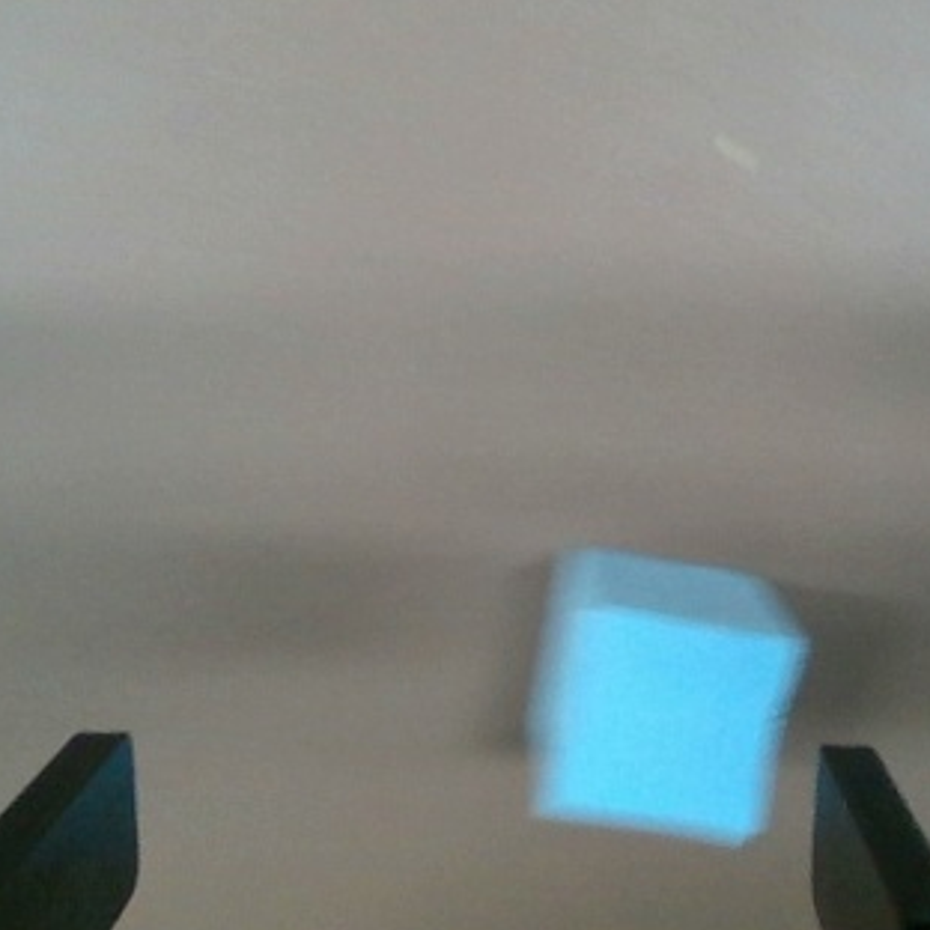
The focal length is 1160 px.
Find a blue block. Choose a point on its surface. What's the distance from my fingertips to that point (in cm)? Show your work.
Where the fingertips would meet: at (476, 810), depth ≈ 16.4 cm
Blue block: at (666, 698), depth ≈ 31.0 cm
Forward = object depth - fingertip depth = 31.0 - 16.4 = 14.6 cm
Right of the fingertips ≈ 4.2 cm
Down from the fingertips ≈ 2.5 cm
Total distance = sqrt(forward^2 + right^2 + down^2) = sqrt(14.6^2 + 4.2^2 + 2.5^2) = 15.4 cm
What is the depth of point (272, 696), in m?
0.367
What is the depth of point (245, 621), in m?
0.364
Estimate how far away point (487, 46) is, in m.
0.344
